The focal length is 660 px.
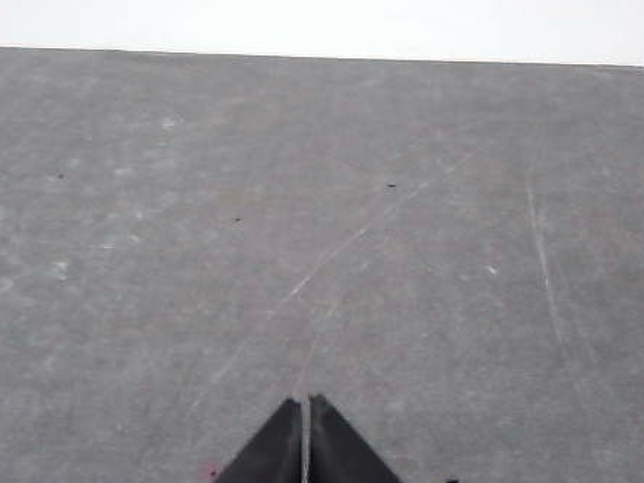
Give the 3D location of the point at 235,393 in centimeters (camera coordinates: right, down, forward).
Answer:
(-3.7, 6.6, 28.3)

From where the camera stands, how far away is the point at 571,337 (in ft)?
1.071

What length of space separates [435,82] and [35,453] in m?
0.512

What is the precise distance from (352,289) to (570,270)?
12.7 centimetres

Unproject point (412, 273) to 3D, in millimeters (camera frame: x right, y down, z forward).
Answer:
(50, 18, 368)

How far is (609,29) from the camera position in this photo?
694mm

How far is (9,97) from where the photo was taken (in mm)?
563

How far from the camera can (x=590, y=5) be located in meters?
0.681

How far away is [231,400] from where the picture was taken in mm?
279

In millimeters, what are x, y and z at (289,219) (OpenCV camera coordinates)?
(-20, -14, 412)

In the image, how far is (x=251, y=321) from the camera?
32.4 centimetres

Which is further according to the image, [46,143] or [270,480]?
[46,143]

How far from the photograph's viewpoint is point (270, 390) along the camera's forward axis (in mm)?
285

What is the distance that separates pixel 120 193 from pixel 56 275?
0.311 feet

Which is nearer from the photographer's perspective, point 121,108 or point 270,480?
point 270,480

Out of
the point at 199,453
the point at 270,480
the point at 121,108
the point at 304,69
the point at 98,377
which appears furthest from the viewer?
the point at 304,69

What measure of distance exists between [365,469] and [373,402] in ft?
0.633

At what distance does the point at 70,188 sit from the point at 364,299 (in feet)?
0.708

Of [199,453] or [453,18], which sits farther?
[453,18]

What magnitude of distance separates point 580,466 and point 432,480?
0.060m

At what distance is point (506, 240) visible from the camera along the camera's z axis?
402mm

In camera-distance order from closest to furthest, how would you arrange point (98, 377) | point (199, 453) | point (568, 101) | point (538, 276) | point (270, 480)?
1. point (270, 480)
2. point (199, 453)
3. point (98, 377)
4. point (538, 276)
5. point (568, 101)

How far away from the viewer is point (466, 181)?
1.536 feet
